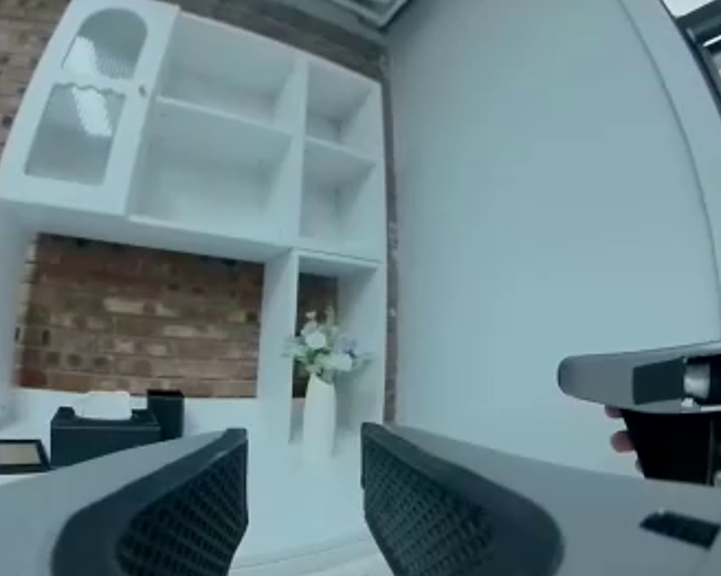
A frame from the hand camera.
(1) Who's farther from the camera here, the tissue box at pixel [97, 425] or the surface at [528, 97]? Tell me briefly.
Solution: Probably the surface at [528, 97].
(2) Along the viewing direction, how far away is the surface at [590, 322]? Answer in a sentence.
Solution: The depth is 0.777 meters.
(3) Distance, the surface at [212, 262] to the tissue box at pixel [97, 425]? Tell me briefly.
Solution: Somewhere around 0.597 meters.
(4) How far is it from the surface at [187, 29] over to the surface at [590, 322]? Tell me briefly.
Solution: approx 1.336 meters
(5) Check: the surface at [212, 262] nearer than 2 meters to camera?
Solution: yes
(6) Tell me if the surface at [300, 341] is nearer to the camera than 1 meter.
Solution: yes
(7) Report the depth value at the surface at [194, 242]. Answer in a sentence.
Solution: I'd estimate 0.754 meters.
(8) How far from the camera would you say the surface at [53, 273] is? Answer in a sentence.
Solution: Its depth is about 0.680 meters.
